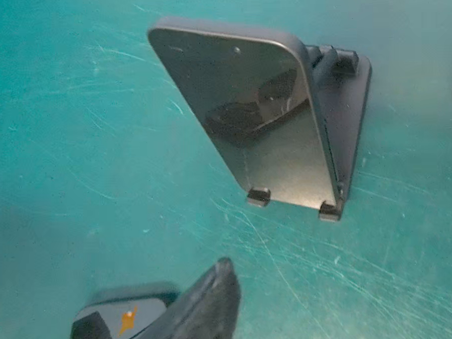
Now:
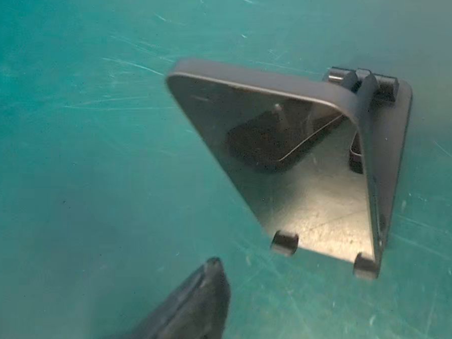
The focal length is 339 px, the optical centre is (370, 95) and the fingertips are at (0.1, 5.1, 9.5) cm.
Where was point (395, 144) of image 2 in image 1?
[356, 109]
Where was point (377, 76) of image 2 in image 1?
[338, 50]
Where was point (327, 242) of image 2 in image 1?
[295, 194]
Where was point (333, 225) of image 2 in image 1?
[300, 178]
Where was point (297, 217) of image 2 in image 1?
[270, 173]
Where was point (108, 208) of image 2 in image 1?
[94, 181]
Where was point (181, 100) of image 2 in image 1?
[160, 52]
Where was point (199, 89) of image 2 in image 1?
[174, 40]
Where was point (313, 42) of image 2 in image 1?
[283, 25]
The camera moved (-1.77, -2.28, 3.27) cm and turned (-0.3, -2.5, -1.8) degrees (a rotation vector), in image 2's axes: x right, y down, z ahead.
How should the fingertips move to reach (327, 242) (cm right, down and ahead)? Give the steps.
Match in image 1: (295, 194)
Lens distortion: small
Corrected for the turn = (295, 194) rotated by (0.3, 2.5, 1.8) degrees = (307, 189)
Disparity in y = 189 − 242 = -53 px
Pixels from centre = 189 − 95 = 94 px
Depth = (focal length × move down − pixels from centre × move ahead) / disparity = (339 × (-2.28) − 94 × 3.27) / (-53) = (-772.92 − 307.38) / (-53) = -1080.3 / (-53) = 20.4 cm
Right of the camera ≈ -2.6 cm
Down from the camera ≈ 8.3 cm
Offset = (right, down, depth) − fingertips = (-2.6, 8.3, 20.4) − (0.1, 5.1, 9.5) = (-2.7, 3.2, 10.9) cm
Between the fingers? no
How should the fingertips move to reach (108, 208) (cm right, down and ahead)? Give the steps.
Match in image 1: (94, 181)
Lens distortion: small
Corrected for the turn = (94, 181) rotated by (0.3, 2.5, 1.8) degrees = (116, 168)
Disparity in y = 168 − 208 = -40 px
Pixels from centre = 168 − 95 = 73 px
Depth = (focal length × move down − pixels from centre × move ahead) / disparity = (339 × (-2.28) − 73 × 3.27) / (-40) = (-772.92 − 238.71) / (-40) = -1011.63 / (-40) = 25.3 cm
Right of the camera ≈ -19.6 cm
Down from the camera ≈ 7.9 cm
Offset = (right, down, depth) − fingertips = (-19.6, 7.9, 25.3) − (0.1, 5.1, 9.5) = (-19.7, 2.8, 15.8) cm
Between the fingers? no
